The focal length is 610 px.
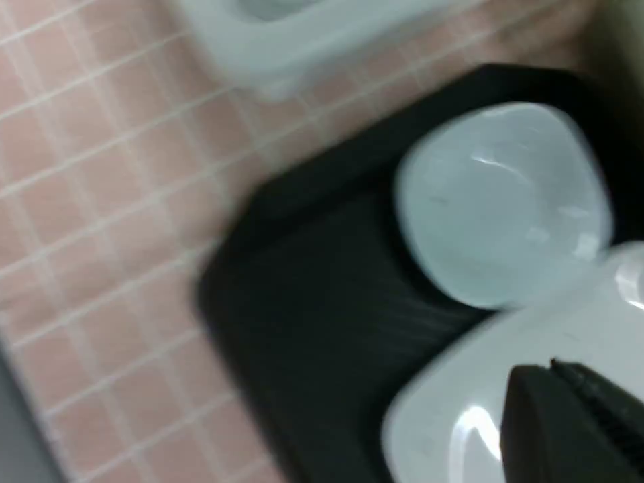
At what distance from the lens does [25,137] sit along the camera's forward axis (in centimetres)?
39.6

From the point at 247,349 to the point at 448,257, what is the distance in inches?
5.72

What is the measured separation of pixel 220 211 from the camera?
0.400 m

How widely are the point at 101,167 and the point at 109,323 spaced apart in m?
0.101

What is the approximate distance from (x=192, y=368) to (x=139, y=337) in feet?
0.128

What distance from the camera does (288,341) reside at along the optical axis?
0.393m

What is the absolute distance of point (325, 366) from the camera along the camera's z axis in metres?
0.392

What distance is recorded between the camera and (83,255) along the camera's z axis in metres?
0.391

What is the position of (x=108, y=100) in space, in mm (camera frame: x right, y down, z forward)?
(-140, -93, 403)

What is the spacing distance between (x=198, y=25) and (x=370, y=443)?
26.9cm

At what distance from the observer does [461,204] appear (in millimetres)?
412

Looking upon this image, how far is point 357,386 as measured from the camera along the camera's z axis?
39.3 centimetres

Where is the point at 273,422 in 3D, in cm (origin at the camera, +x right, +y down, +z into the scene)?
(-3.1, 11.5, 38.6)

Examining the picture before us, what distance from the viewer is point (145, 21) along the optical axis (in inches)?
16.15

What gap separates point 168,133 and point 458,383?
0.252m

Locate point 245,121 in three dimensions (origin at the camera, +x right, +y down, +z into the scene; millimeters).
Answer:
(-51, -80, 408)

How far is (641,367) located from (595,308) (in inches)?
2.00

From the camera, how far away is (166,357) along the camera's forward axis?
1.272ft
